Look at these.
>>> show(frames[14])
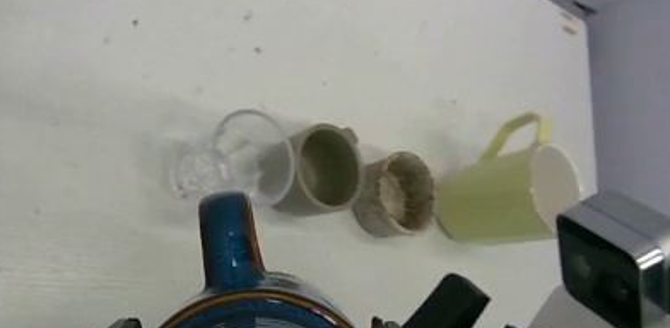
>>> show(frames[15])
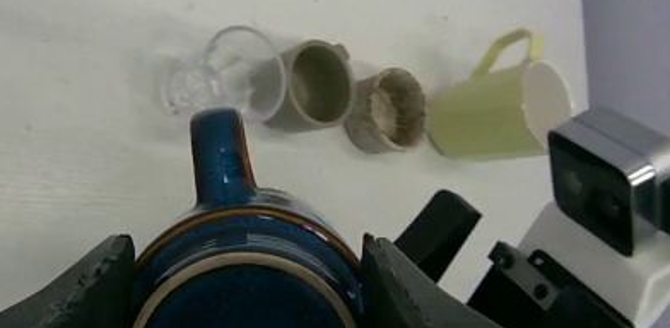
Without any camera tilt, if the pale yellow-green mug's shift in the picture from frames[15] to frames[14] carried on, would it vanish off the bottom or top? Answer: bottom
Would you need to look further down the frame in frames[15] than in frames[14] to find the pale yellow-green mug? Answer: no
